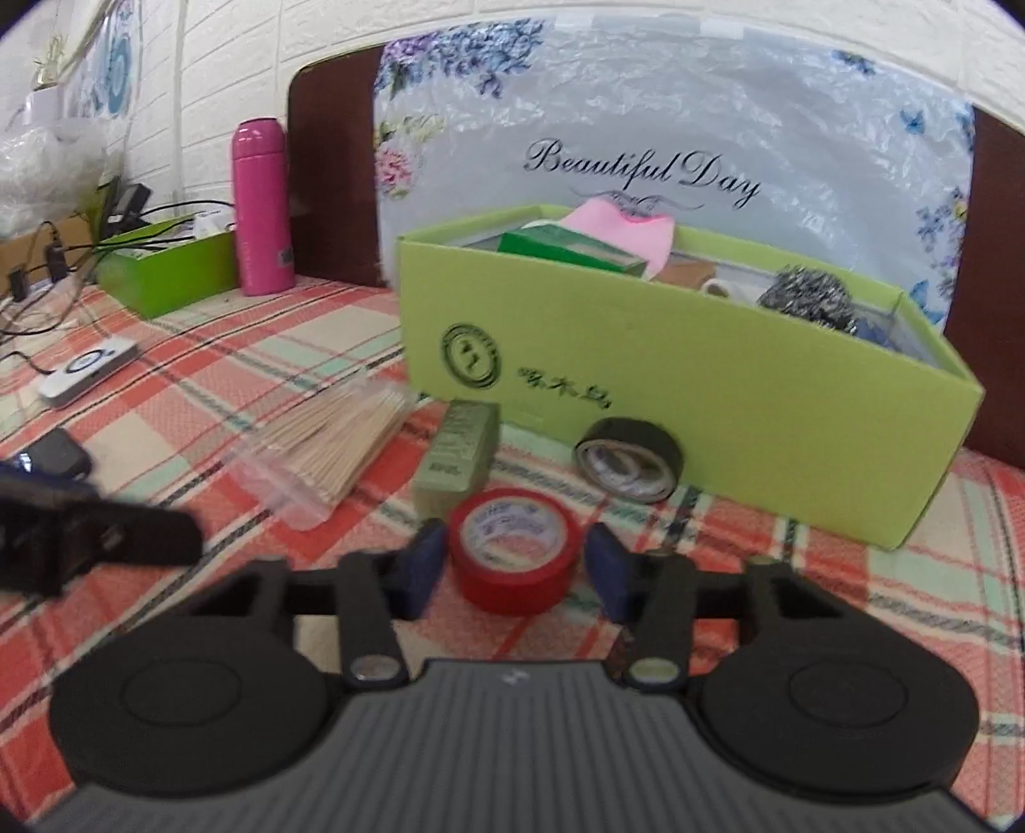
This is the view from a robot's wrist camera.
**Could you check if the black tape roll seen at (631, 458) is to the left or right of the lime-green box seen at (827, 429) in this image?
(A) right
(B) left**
B

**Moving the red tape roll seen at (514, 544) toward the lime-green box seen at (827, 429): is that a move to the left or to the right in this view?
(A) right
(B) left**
A

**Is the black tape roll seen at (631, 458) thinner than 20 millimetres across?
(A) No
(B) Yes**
A

